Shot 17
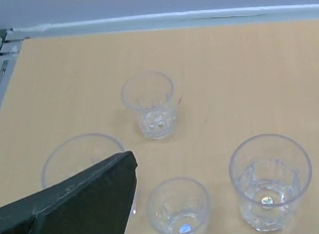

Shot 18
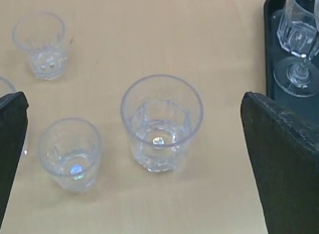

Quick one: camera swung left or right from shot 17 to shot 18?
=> right
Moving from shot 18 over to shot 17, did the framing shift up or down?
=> up
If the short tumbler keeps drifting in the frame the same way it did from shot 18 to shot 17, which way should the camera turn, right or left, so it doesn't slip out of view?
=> right
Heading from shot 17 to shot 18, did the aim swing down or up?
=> down
